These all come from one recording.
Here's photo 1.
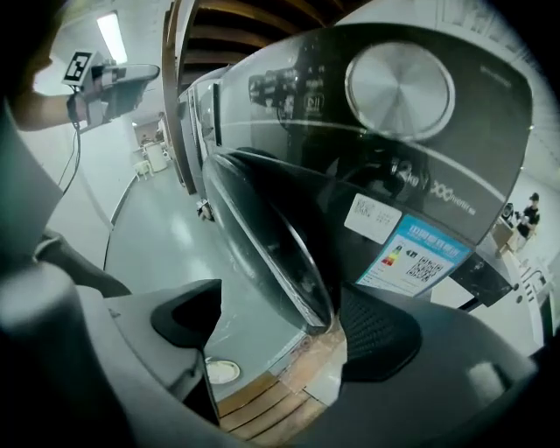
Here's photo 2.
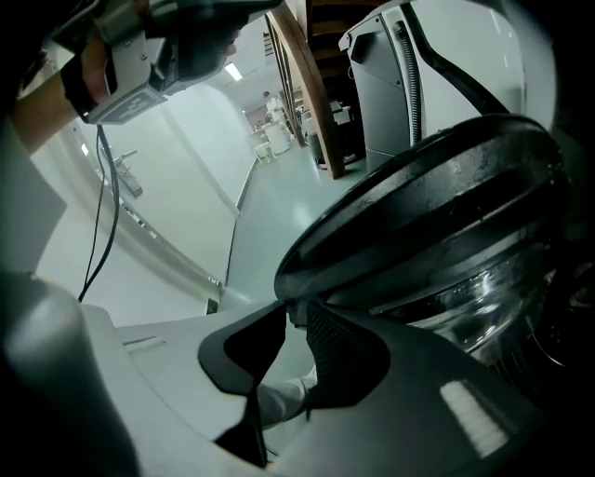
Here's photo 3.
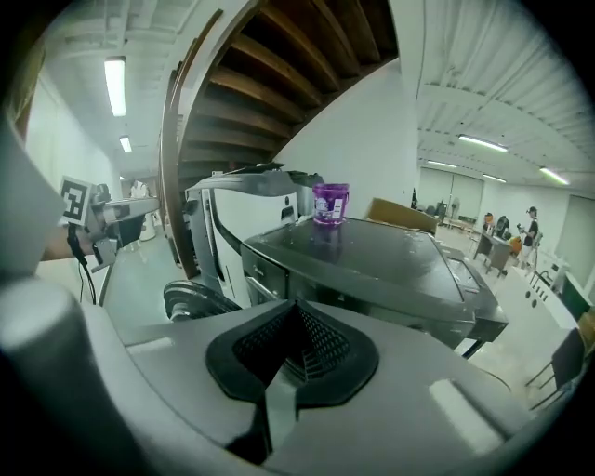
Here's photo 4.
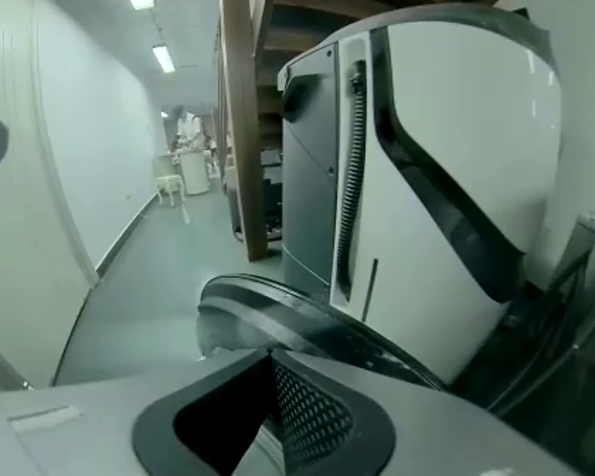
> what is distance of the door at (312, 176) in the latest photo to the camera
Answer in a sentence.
It's roughly 53cm from the lens.
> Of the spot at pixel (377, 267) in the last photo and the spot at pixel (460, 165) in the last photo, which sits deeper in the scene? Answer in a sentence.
The spot at pixel (377, 267) in the last photo is further away.
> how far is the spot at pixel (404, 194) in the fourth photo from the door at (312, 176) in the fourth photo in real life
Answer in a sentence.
That's roughly 24cm.
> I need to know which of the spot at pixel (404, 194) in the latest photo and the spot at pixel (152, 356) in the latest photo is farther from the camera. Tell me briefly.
Probably the spot at pixel (152, 356) in the latest photo.
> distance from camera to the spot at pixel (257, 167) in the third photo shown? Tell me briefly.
71cm.
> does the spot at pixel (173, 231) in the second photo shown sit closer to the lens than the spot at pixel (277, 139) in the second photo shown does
yes
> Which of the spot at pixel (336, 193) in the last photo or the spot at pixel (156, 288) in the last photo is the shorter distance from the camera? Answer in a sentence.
The spot at pixel (336, 193) in the last photo is nearer.
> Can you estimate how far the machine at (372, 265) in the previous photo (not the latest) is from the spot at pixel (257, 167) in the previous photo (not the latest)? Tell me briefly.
Looks like 71cm.
